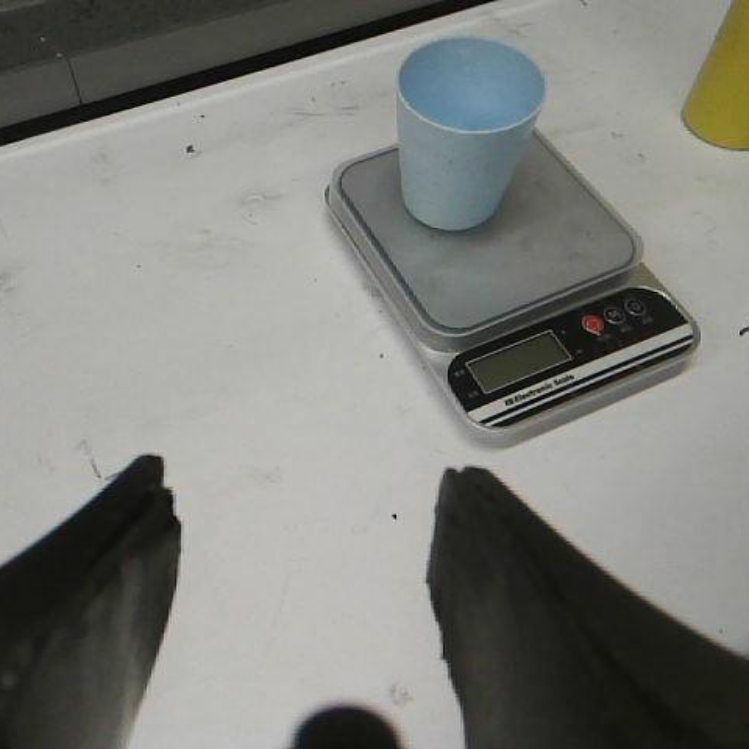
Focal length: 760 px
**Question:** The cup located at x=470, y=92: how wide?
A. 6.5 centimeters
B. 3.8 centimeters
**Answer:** A

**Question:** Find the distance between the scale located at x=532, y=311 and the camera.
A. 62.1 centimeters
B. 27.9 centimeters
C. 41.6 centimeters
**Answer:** C

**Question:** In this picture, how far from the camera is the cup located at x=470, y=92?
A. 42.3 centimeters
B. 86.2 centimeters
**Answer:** A

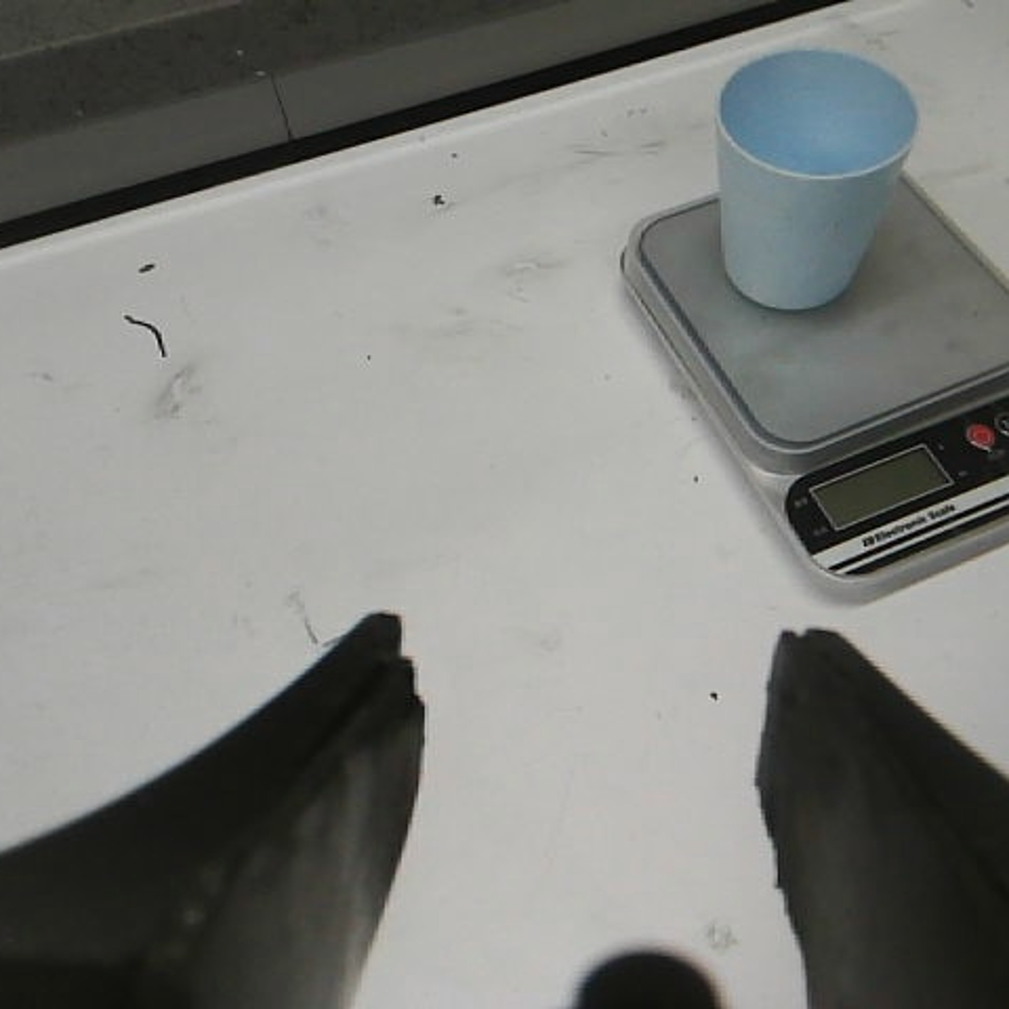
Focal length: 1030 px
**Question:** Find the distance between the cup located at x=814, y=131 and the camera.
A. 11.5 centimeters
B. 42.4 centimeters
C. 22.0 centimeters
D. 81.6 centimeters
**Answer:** B

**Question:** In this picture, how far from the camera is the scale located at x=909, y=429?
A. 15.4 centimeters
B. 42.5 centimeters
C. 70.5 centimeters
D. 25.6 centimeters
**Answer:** B

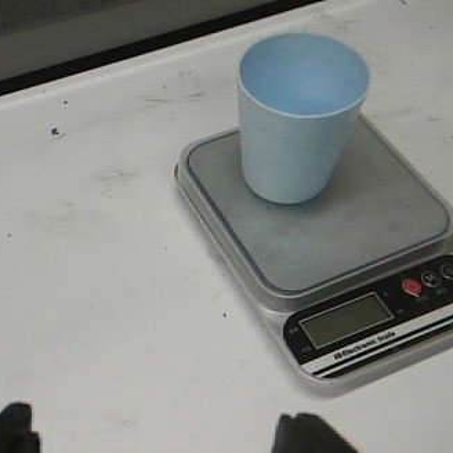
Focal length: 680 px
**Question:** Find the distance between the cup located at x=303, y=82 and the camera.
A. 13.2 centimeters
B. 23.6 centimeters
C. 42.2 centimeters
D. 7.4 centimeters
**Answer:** C

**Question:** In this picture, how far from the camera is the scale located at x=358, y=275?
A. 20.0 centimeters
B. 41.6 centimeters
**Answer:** B

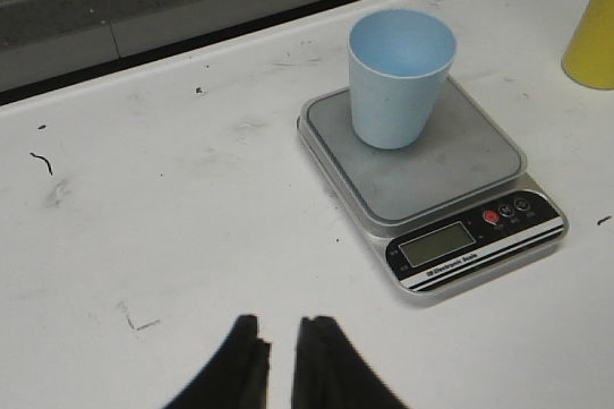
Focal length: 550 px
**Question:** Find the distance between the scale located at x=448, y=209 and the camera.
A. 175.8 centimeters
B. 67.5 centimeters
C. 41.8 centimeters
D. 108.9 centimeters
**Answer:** C

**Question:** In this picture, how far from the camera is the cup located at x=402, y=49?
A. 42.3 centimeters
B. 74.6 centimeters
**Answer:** A

